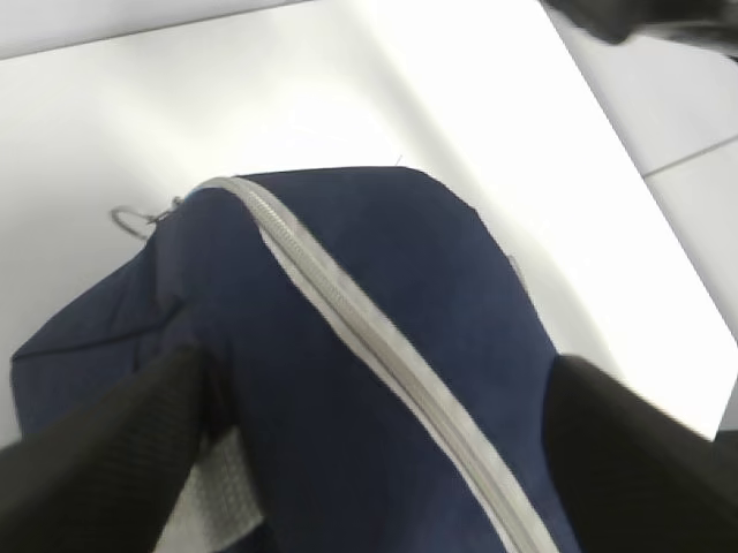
Question: Report the depth value at the point at (571, 138).
Answer: 22.8 in

Question: Range to the point at (735, 483)?
Answer: 2.9 in

Question: From where this photo was taken, how far away is the point at (197, 349)?
Answer: 4.9 in

Question: Can you tell how far the point at (168, 121) is from the camera?
Answer: 14.6 in

Question: Which is the far one, the point at (535, 114) or the point at (92, 96)?
Answer: the point at (535, 114)

